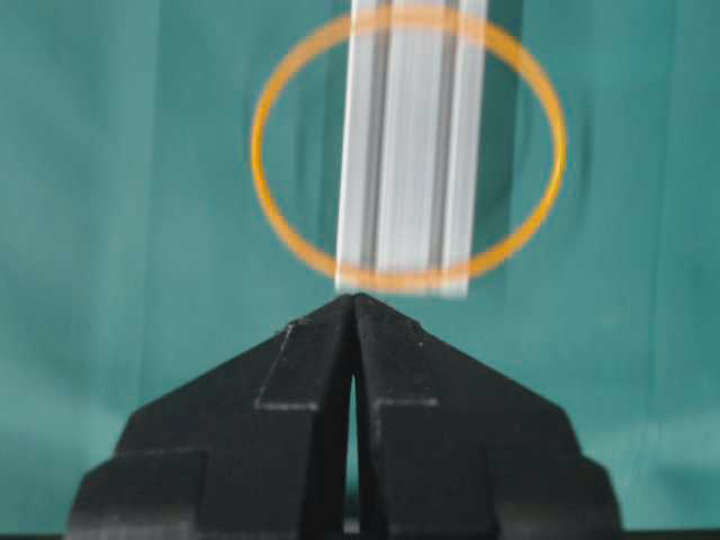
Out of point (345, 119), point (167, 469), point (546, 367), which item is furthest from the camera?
point (546, 367)

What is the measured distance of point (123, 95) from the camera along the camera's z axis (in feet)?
1.115

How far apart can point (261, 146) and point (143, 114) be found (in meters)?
0.057

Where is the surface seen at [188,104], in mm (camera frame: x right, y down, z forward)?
(-78, -83, 341)

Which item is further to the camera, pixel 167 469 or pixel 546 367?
pixel 546 367

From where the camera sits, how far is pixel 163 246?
1.148 ft

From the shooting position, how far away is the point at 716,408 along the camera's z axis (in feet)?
1.206

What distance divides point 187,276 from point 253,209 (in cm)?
4.6

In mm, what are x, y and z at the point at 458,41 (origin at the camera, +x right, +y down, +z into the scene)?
(45, -104, 316)

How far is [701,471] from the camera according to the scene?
37.1cm

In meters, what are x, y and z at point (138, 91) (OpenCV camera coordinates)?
(-0.101, -0.089, 0.340)

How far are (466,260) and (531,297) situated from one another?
0.044 metres

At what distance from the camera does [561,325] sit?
36.1cm

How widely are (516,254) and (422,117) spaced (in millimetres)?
84

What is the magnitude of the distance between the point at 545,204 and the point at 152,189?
18.5 cm

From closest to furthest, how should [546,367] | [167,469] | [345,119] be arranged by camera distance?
[167,469]
[345,119]
[546,367]

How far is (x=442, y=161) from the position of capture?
12.61 inches

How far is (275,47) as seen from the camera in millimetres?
339

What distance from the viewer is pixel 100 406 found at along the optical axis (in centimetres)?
36.3

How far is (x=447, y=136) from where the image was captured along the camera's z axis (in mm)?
319

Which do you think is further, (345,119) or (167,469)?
(345,119)

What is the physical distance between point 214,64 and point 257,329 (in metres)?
0.127
